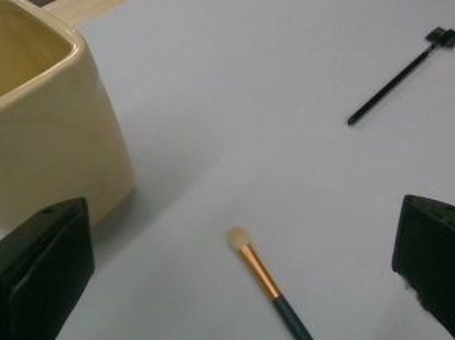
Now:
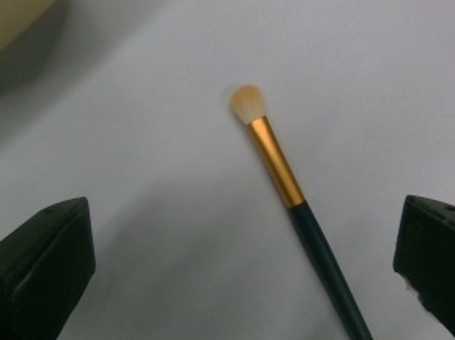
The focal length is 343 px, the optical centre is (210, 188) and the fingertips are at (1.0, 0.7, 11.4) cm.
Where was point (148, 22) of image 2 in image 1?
[177, 200]
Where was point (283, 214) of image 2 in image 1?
[267, 304]
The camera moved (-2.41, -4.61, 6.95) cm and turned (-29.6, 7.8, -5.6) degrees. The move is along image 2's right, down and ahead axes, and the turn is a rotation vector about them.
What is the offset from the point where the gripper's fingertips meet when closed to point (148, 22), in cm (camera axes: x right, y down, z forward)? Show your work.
Same point in image 1: (177, 200)
Lens distortion: small
Corrected for the turn = (177, 200) rotated by (29.6, -7.8, 5.6) degrees = (129, 0)
Parallax in y = 0 - 22 = -22 px
Pixels from centre = 0 - 188 = -188 px
Depth = (focal length × move down - pixels from centre × move ahead) / parallax = (343 × (-4.61) - (-188) × 6.95) / (-22) = (-1581.23 - (-1306.6)) / (-22) = -274.63 / (-22) = 12.5 cm
Right of the camera = (x - centre x) × depth / focal length = (148 - 210) × 12.5 / 343 = -2.3 cm
Down from the camera = (y - centre y) × depth / focal length = (22 - 188) × 12.5 / 343 = -6.0 cm
From the fingertips = (right, down, depth) - fingertips = (-2.3, -6.0, 12.5) - (1.0, 0.7, 11.4) = (-3.3, -6.7, 1.1) cm
Between the fingers? no
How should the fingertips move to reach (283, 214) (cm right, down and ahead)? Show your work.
Same point in image 1: (267, 304)
Lens distortion: small
Corrected for the turn = (267, 304) rotated by (29.6, -7.8, 5.6) degrees = (215, 124)
Parallax in y = 124 - 214 = -90 px
Pixels from centre = 124 - 188 = -64 px
Depth = (focal length × move down - pixels from centre × move ahead) / parallax = (343 × (-4.61) - (-64) × 6.95) / (-90) = (-1581.23 - (-444.8)) / (-90) = -1136.43 / (-90) = 12.6 cm
Right of the camera = (x - centre x) × depth / focal length = (283 - 210) × 12.6 / 343 = 2.7 cm
Down from the camera = (y - centre y) × depth / focal length = (214 - 188) × 12.6 / 343 = 1.0 cm
From the fingertips = (right, down, depth) - fingertips = (2.7, 1.0, 12.6) - (1.0, 0.7, 11.4) = (1.7, 0.3, 1.2) cm
Between the fingers? maybe
